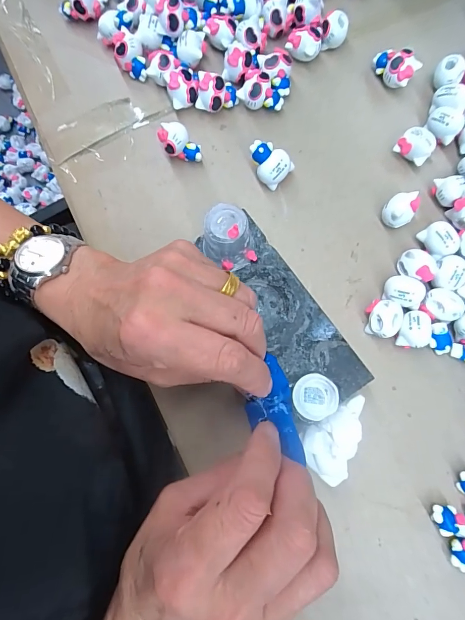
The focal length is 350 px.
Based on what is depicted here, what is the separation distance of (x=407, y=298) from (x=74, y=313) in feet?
0.705

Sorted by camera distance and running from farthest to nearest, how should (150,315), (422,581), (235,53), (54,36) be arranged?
1. (54,36)
2. (235,53)
3. (422,581)
4. (150,315)

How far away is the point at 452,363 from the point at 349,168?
164 millimetres

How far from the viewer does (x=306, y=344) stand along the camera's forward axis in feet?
0.771

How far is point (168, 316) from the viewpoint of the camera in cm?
16.3

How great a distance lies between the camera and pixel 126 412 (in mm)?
283

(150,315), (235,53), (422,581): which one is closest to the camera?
(150,315)

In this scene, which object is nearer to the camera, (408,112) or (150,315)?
(150,315)

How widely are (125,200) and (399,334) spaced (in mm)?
226

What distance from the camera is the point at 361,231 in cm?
27.1

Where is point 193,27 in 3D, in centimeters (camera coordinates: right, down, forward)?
(-3.1, -22.6, 28.4)

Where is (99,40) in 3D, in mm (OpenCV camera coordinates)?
(-113, -228, 300)

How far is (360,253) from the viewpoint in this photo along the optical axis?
10.52 inches

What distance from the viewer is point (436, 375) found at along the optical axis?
0.251m

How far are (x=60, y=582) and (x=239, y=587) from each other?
0.255 ft

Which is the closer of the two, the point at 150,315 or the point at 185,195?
the point at 150,315

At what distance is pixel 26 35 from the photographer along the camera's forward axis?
0.309m

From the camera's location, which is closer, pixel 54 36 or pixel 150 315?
pixel 150 315

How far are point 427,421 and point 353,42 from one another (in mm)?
315

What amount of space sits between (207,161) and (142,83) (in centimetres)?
9.0

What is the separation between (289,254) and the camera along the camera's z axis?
0.269 metres

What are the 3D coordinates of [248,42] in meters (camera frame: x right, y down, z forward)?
(0.012, -0.209, 0.278)

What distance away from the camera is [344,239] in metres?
0.269
